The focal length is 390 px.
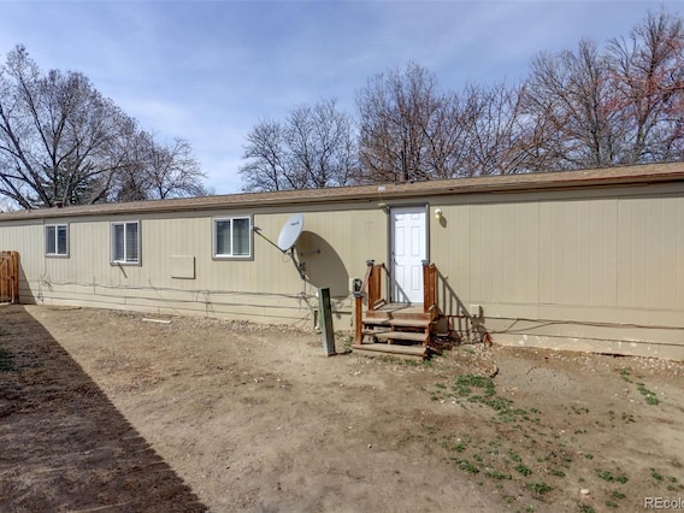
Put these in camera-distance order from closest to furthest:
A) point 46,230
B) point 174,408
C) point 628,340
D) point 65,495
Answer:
point 65,495 → point 174,408 → point 628,340 → point 46,230

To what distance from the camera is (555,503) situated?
252 centimetres

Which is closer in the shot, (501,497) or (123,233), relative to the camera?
(501,497)

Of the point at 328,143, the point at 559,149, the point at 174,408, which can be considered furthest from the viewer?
the point at 328,143

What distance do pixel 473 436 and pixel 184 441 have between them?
8.38ft

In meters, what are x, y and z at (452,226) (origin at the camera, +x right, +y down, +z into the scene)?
(1.95, -0.53, 6.88)

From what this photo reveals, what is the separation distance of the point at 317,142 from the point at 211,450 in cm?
2037

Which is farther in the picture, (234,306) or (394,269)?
(234,306)

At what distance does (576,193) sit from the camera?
613cm

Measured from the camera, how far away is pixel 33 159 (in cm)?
2185

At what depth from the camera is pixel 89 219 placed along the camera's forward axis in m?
10.5

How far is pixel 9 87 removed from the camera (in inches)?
786

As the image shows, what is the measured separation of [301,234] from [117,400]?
464 cm

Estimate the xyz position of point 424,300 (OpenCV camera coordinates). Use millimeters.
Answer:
(1322, 703, 6217)

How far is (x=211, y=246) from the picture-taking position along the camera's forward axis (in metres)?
8.88

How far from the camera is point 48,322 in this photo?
8.73 meters

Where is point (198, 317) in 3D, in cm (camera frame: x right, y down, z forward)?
(-341, 144, 911)

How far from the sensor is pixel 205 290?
9015 mm

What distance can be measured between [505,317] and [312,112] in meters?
18.5

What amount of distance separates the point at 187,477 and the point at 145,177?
2475 cm

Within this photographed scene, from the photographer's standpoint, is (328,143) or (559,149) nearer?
(559,149)

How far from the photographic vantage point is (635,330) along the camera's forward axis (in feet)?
19.1

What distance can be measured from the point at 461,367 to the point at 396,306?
1807 millimetres
